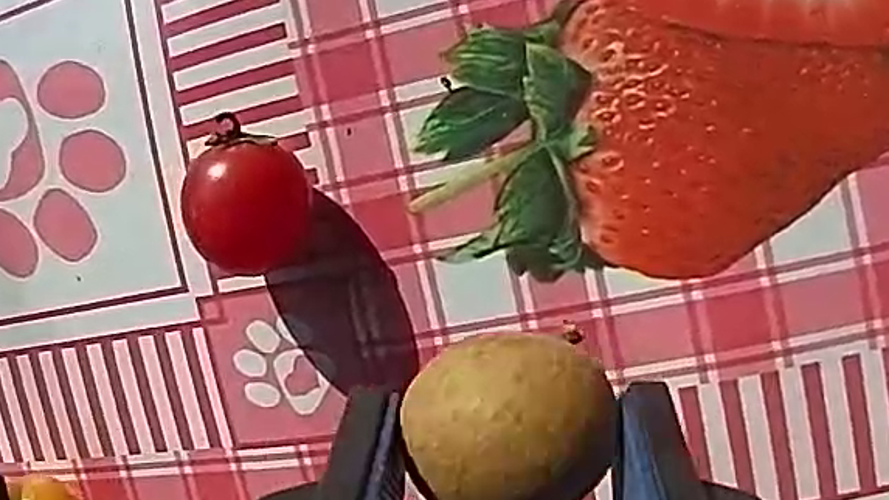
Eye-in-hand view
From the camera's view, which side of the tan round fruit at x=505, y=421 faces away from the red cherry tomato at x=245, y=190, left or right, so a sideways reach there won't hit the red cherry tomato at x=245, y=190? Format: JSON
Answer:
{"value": "right"}
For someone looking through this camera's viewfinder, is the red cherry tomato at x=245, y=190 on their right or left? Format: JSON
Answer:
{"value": "left"}
